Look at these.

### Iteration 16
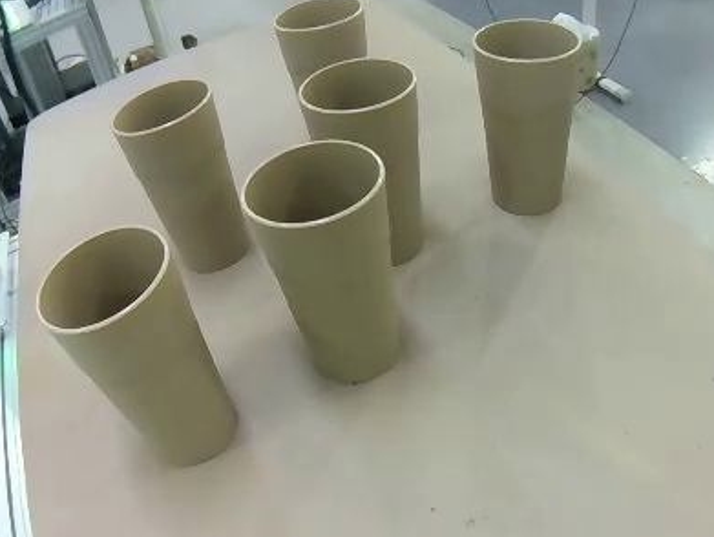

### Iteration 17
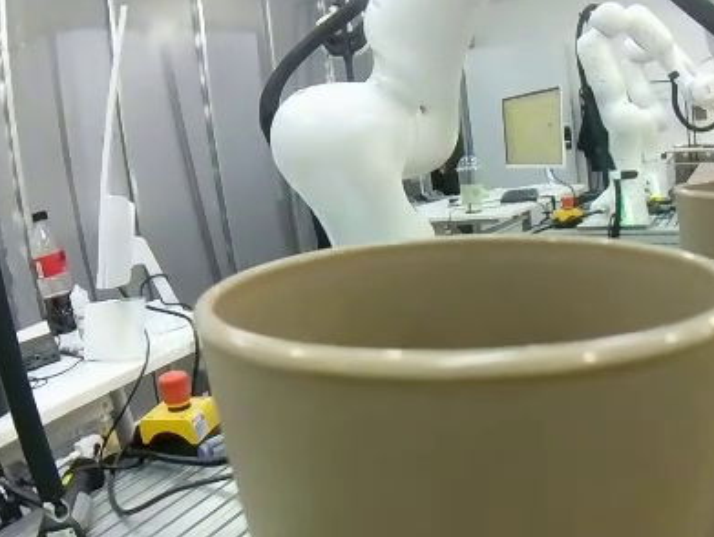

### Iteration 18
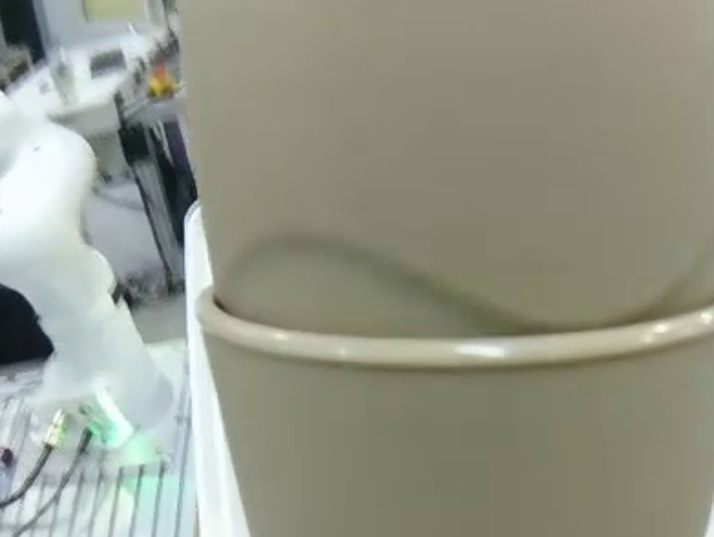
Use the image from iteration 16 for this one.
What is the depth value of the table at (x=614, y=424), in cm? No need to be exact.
around 42 centimetres
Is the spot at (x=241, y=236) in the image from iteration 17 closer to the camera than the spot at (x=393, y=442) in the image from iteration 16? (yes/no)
no
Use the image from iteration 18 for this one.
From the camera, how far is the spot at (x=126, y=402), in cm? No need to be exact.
around 83 centimetres
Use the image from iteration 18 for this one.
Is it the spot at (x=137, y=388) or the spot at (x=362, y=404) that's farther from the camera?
the spot at (x=137, y=388)
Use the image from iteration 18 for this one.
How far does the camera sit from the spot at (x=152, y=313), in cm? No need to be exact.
around 251 centimetres
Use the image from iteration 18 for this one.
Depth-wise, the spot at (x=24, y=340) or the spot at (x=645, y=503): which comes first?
the spot at (x=645, y=503)
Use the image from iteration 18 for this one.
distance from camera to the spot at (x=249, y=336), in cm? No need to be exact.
around 7 centimetres
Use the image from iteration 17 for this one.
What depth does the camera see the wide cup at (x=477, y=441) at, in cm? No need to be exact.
around 7 centimetres
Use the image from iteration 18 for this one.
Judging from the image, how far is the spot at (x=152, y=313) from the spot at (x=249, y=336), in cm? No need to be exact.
around 258 centimetres
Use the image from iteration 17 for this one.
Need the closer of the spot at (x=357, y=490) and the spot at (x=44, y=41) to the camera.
the spot at (x=357, y=490)
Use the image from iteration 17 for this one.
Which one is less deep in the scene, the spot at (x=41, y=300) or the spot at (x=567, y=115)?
the spot at (x=41, y=300)
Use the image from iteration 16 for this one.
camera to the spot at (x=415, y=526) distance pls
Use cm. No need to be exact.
around 39 centimetres
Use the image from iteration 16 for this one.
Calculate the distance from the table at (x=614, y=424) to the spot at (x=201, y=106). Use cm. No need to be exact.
around 39 centimetres
